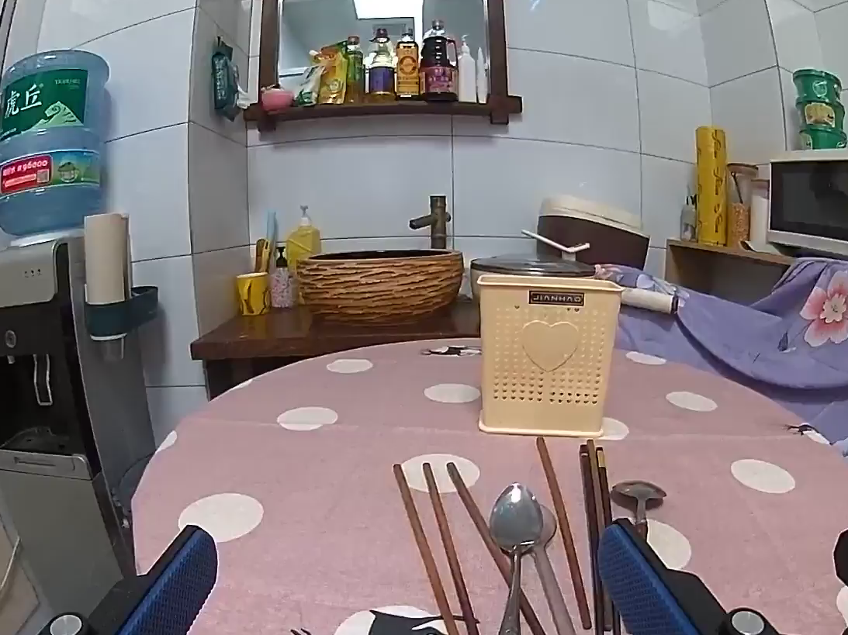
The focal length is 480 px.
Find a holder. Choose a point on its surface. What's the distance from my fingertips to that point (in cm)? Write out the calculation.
Where the fingertips would meet: pixel (407, 512), depth: about 13.1 cm
Holder: pixel (545, 357), depth: about 44.7 cm
Ahead = object depth - fingertip depth = 44.7 - 13.1 = 31.6 cm
Right of the fingertips: about 13.3 cm
Down from the fingertips: about -6.5 cm
Total distance = sqrt(ahead^2 + right^2 + down^2) = sqrt(31.6^2 + 13.3^2 + (-6.5)^2) = 34.9 cm
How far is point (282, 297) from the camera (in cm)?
120.0
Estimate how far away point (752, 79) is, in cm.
90.2
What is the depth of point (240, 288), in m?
1.16
